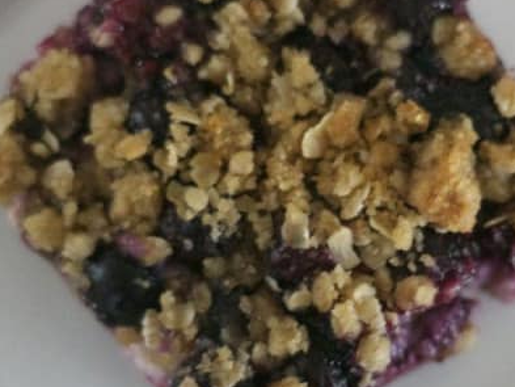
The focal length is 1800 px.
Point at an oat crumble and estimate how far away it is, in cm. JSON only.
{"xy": [282, 160], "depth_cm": 24.7}
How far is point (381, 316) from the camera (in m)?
0.247
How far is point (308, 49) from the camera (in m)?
0.254
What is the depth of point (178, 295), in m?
0.253
